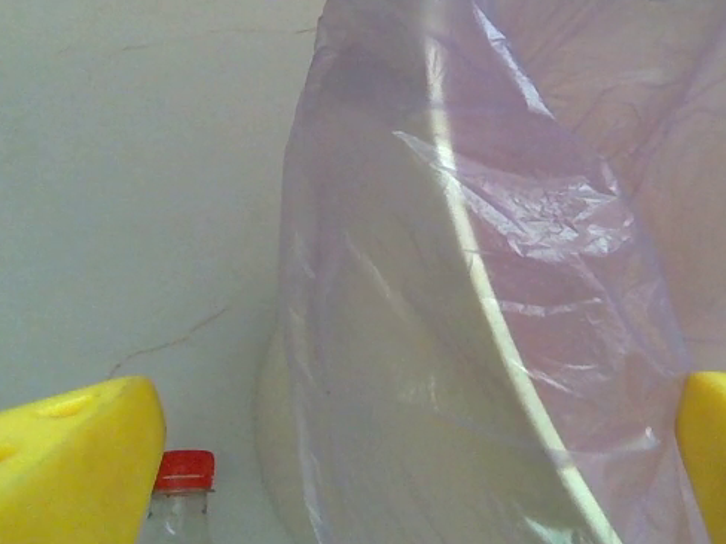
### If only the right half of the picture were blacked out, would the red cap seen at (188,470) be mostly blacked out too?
no

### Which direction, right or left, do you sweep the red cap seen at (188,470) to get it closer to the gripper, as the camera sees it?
right

